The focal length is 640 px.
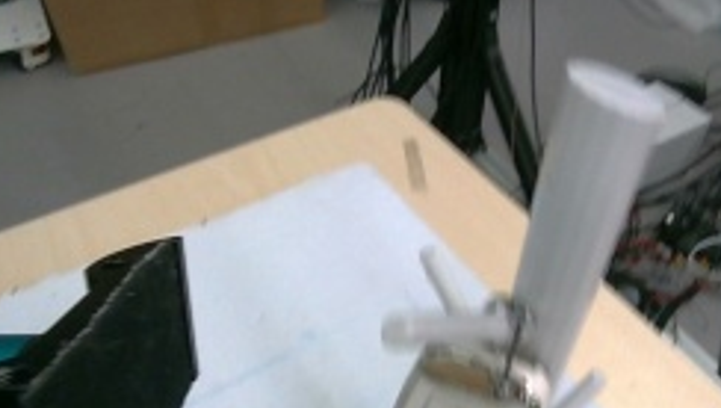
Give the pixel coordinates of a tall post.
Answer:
(583, 220)

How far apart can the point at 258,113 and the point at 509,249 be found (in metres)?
1.32

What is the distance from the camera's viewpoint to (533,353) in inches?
6.39

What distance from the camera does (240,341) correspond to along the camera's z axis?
15.25 inches

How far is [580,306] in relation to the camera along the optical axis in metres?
0.15

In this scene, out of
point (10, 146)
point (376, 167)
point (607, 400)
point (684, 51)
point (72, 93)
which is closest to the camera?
point (607, 400)

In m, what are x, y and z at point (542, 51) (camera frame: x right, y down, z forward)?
(0.538, -0.446, 1.901)

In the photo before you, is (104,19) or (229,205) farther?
(104,19)

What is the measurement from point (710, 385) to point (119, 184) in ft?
4.47

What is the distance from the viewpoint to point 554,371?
0.17 m

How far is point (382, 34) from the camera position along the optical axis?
1.19 meters

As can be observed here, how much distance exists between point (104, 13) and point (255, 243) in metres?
1.53

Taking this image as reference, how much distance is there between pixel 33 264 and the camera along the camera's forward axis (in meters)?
0.46

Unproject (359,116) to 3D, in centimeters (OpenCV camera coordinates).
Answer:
(-0.1, -7.8, 59.2)

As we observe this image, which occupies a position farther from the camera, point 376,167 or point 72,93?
point 72,93

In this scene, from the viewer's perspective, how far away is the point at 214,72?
6.035 ft

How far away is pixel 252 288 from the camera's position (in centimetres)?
41.8

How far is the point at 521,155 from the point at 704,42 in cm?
100.3
